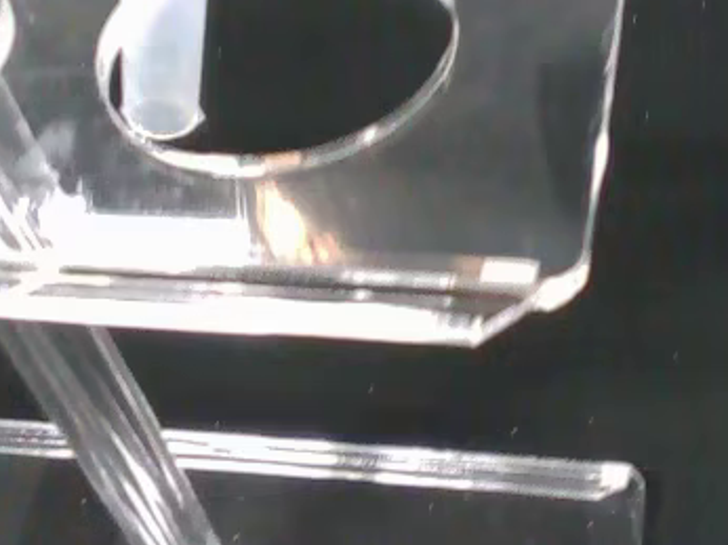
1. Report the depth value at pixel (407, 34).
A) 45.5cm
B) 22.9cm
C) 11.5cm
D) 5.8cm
A) 45.5cm
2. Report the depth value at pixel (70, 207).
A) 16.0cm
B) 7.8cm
A) 16.0cm
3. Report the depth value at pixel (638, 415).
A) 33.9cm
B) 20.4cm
A) 33.9cm
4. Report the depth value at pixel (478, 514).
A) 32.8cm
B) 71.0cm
A) 32.8cm
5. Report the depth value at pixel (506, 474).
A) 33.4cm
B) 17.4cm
A) 33.4cm
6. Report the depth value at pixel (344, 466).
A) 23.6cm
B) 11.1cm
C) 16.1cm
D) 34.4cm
D) 34.4cm
